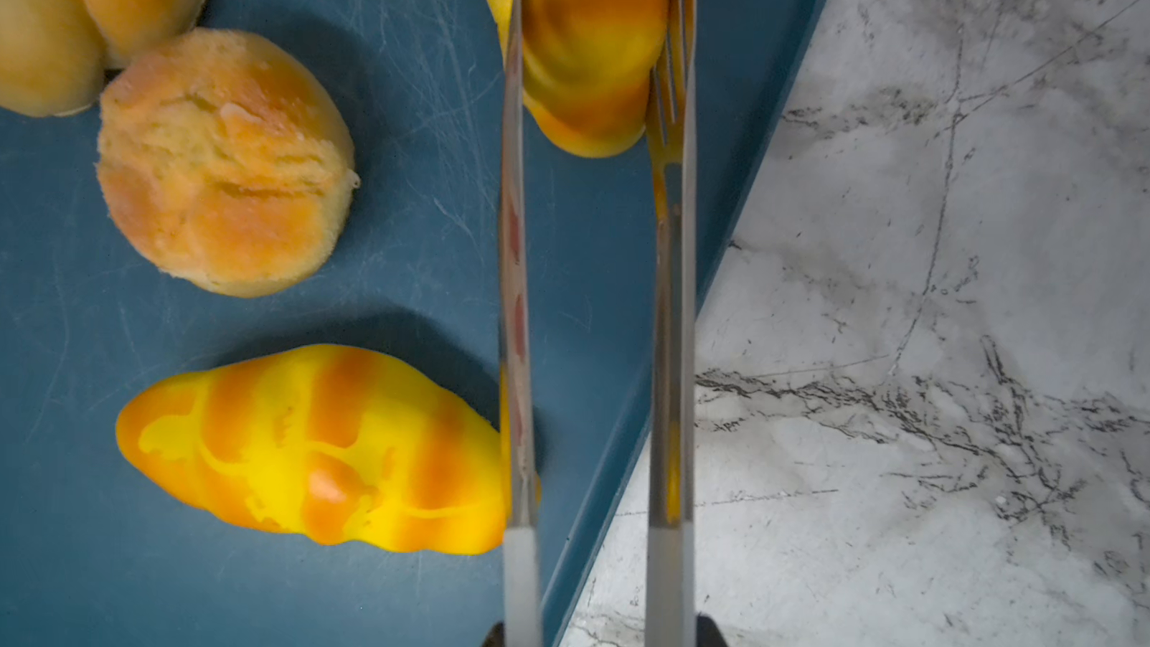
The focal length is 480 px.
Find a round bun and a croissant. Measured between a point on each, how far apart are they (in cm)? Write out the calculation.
Round bun: pixel (224, 164), depth ≈ 12.6 cm
Croissant: pixel (316, 446), depth ≈ 13.7 cm
Offset across the image ≈ 7.2 cm
Depth offset = 13.7 − 12.6 = 1.1 cm
Total distance = √(offset across the image² + depth offset²) = √(7.2² + 1.1²) = 7.3 cm
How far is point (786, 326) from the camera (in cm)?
18.6
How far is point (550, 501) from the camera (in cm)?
18.6
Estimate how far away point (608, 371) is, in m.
0.179
